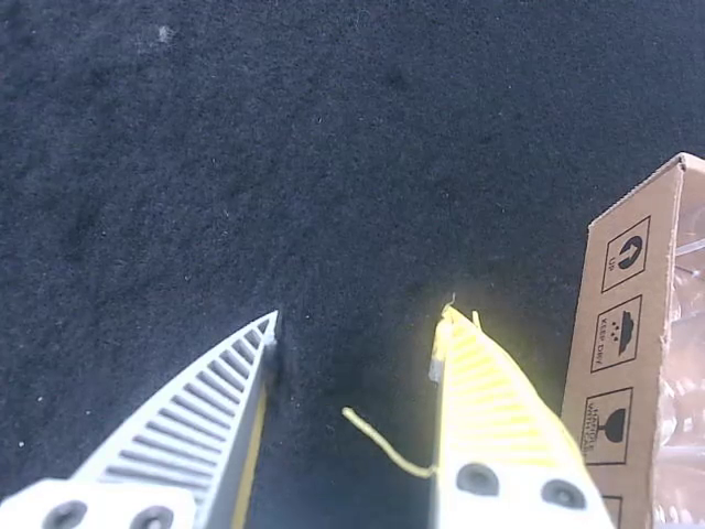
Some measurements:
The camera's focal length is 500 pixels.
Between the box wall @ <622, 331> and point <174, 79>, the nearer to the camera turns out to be the box wall @ <622, 331>.
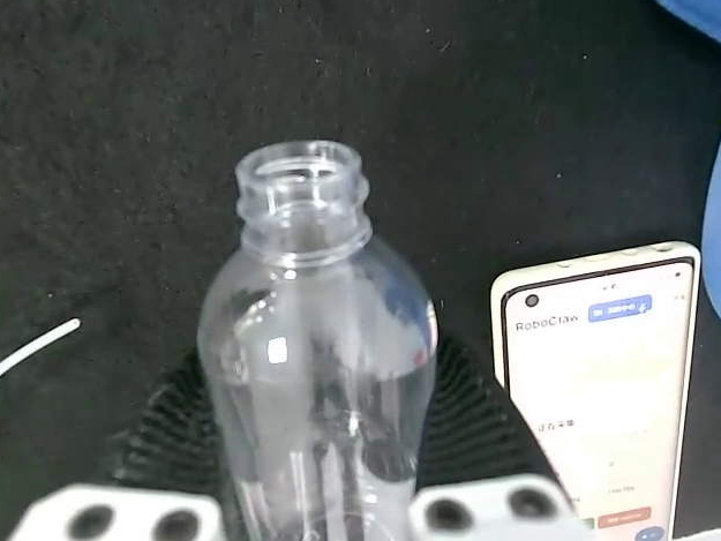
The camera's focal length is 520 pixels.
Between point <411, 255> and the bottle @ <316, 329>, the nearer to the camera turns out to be the bottle @ <316, 329>.
